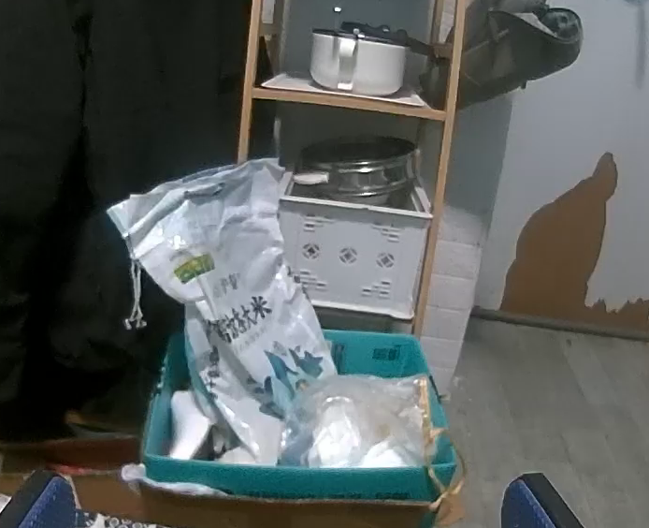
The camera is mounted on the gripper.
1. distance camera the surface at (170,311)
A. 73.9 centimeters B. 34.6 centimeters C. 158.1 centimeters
A. 73.9 centimeters
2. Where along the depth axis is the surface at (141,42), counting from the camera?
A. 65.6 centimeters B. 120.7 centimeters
A. 65.6 centimeters
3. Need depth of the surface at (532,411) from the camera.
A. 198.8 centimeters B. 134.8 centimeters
B. 134.8 centimeters
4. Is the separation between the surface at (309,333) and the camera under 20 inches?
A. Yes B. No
B. No
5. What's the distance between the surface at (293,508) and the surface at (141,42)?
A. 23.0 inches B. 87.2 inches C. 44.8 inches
A. 23.0 inches
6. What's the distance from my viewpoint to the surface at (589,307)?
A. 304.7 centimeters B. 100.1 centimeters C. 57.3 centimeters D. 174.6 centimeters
D. 174.6 centimeters
